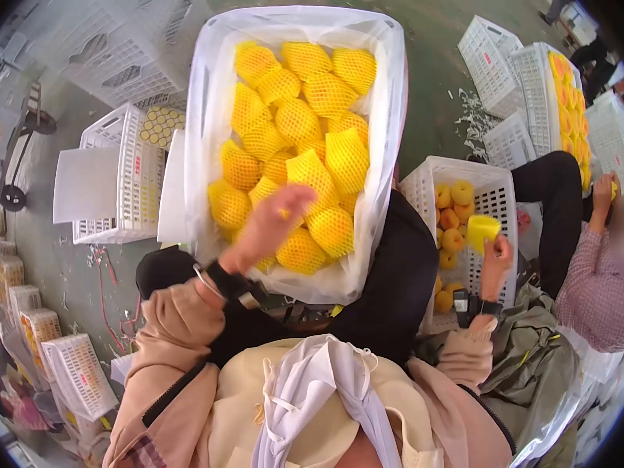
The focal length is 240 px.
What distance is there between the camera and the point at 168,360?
0.222 meters

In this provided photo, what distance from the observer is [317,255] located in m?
0.469

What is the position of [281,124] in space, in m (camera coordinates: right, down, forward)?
(-0.059, -0.219, 0.438)

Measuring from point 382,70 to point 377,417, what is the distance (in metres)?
0.467

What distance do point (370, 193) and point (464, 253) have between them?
0.499 metres

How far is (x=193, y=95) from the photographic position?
341mm

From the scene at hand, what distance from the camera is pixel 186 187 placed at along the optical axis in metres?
0.408

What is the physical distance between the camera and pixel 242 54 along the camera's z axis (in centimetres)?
38.2

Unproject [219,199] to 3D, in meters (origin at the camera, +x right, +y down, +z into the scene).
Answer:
(-0.188, -0.070, 0.456)

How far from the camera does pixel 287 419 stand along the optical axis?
0.143m

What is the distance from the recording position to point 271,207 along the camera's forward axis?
285 millimetres

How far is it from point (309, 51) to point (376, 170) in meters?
0.276

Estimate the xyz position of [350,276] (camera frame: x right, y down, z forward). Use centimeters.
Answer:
(7.3, 8.0, 44.3)

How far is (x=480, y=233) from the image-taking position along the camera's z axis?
36.7cm

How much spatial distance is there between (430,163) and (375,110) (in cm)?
22.4

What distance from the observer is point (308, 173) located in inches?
16.32

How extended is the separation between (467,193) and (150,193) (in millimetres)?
1058
